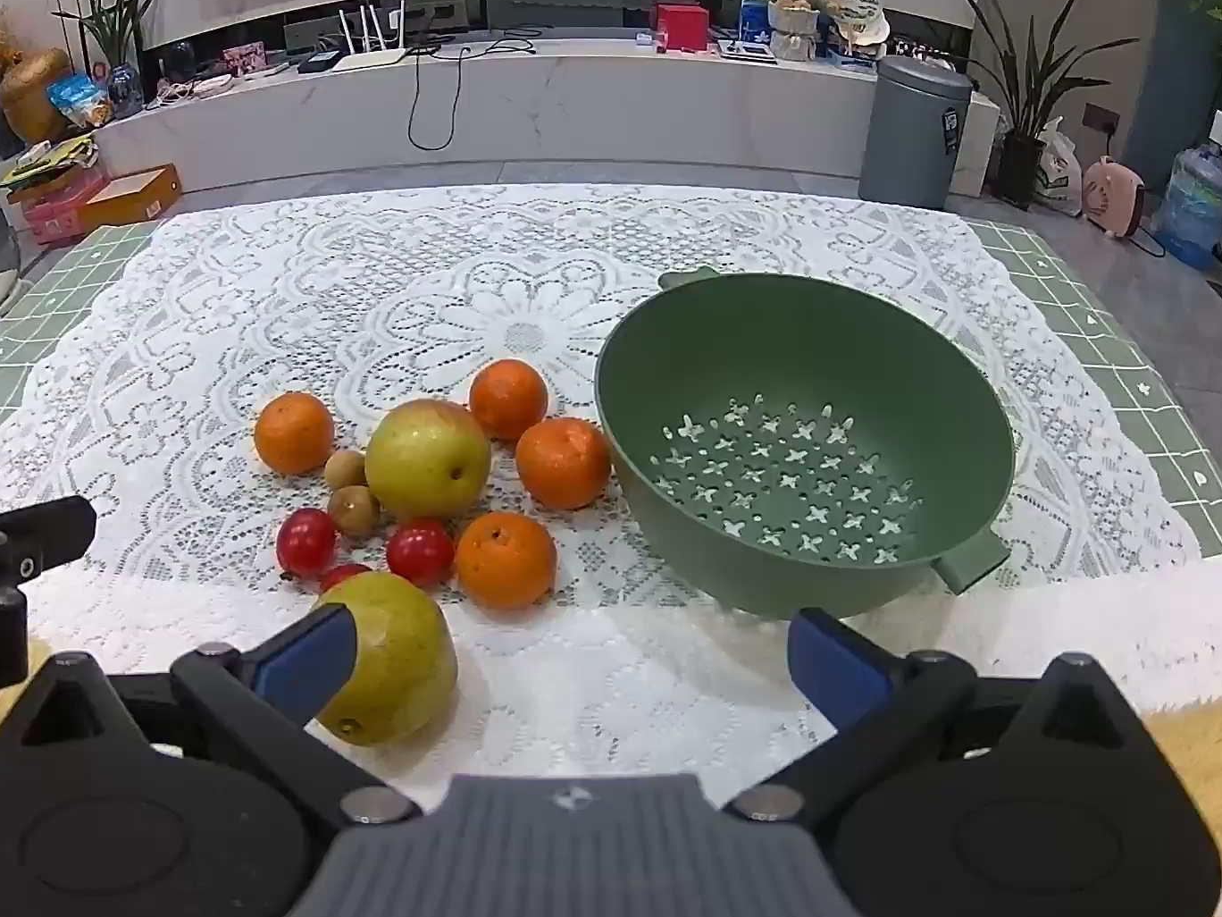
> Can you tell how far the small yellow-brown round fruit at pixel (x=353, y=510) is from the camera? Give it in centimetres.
approx. 31.8 cm
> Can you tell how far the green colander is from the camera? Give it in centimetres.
approx. 37.1 cm
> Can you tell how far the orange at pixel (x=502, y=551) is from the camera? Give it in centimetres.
approx. 28.5 cm
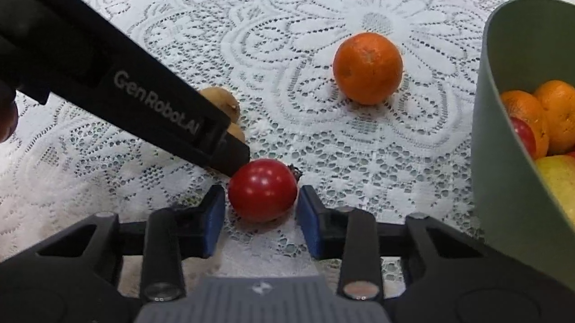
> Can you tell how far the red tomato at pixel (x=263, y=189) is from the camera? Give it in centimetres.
approx. 13.8 cm
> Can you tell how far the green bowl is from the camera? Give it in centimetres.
approx. 15.4 cm
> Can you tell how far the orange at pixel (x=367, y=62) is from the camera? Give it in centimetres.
approx. 18.7 cm
